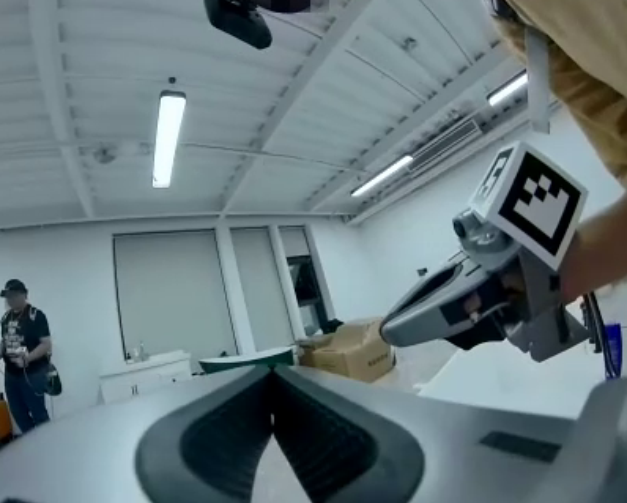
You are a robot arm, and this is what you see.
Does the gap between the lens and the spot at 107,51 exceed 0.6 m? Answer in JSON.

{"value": true}

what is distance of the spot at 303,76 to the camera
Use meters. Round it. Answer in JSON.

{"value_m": 1.7}

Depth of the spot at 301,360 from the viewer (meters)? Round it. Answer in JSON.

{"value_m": 3.3}

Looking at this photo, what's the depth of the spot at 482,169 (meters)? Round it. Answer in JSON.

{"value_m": 3.5}

